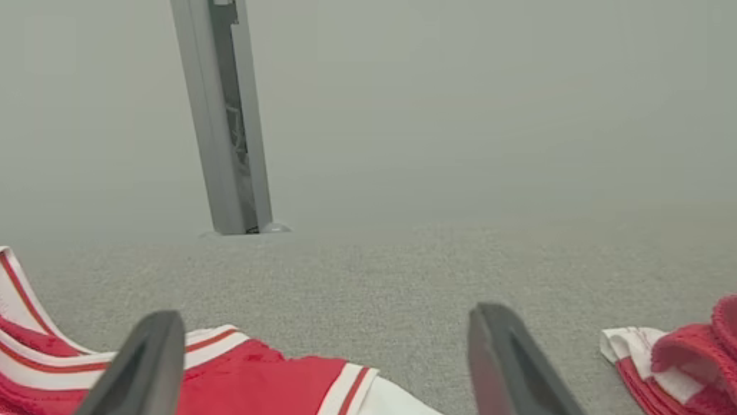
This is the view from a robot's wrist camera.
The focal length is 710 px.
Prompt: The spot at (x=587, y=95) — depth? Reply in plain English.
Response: About 77.6 cm.

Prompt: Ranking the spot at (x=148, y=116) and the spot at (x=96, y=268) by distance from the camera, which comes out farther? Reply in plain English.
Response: Probably the spot at (x=148, y=116).

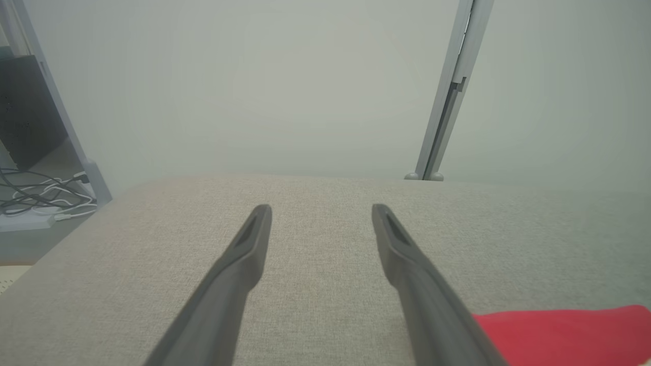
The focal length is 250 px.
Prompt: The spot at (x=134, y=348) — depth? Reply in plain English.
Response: About 17.8 cm.

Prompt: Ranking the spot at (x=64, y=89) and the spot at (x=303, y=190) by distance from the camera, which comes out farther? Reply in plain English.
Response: Probably the spot at (x=64, y=89).

